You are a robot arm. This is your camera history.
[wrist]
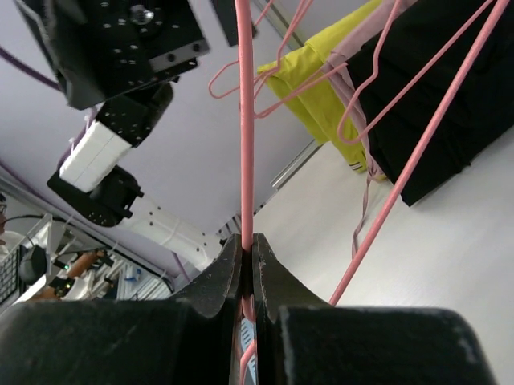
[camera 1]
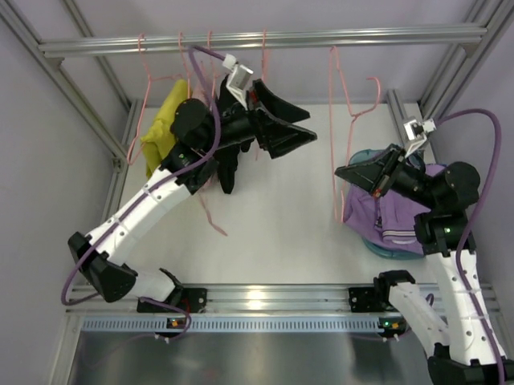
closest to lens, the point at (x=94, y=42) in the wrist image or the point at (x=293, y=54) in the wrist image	the point at (x=94, y=42) in the wrist image
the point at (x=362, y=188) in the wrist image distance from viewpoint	681 mm
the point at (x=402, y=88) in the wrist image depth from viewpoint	412 mm
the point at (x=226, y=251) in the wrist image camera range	116 mm
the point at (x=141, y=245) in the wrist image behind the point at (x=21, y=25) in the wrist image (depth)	267 mm
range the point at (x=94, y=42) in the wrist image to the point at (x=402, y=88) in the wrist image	366 mm
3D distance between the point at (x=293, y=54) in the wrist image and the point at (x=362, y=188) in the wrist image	317 mm
